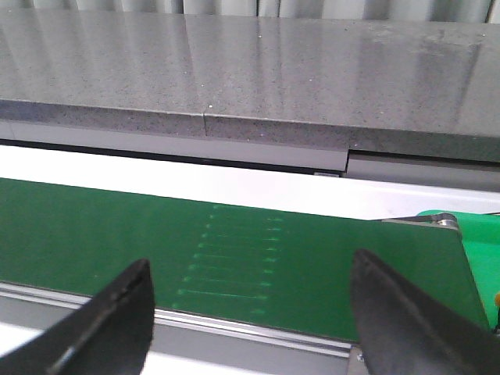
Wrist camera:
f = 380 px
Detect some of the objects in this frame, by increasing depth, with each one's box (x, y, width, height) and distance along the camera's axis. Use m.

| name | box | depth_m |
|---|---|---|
| dark green panel | [0, 179, 487, 161] | 0.367 |
| bright green tray | [447, 211, 53, 116] | 0.475 |

